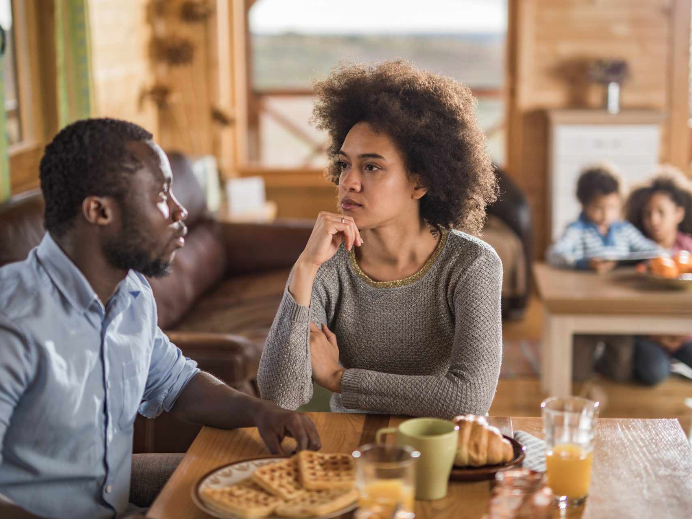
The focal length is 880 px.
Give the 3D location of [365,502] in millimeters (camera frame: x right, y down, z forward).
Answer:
(22, 277, 1002)

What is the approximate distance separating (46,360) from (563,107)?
4.98 meters

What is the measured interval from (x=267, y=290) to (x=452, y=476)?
2.43 meters

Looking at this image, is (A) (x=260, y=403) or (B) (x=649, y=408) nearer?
(A) (x=260, y=403)

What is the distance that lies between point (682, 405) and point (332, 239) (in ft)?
7.19

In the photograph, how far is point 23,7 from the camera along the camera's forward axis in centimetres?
357

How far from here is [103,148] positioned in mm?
1205

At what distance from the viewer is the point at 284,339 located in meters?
1.62

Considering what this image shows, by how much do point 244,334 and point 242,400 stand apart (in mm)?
1588

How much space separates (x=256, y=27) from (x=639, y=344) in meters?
3.90

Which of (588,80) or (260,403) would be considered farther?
(588,80)

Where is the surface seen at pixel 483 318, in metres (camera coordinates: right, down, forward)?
(0.25, 0.11, 1.61)

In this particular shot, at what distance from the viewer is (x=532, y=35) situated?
5657 millimetres

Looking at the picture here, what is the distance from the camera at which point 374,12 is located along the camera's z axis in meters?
6.66

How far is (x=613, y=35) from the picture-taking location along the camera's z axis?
5619 mm

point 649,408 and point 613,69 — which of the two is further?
point 613,69

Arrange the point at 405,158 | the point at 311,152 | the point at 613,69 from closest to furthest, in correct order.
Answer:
the point at 405,158, the point at 613,69, the point at 311,152

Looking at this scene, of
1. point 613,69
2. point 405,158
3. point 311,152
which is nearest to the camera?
point 405,158

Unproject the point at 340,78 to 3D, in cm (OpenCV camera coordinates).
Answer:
(-1, -38, 186)

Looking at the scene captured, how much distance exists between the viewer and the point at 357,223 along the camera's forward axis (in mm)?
1711

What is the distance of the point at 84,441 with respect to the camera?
125 centimetres

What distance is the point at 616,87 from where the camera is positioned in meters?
5.49

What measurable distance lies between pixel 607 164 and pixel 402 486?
3.12 meters
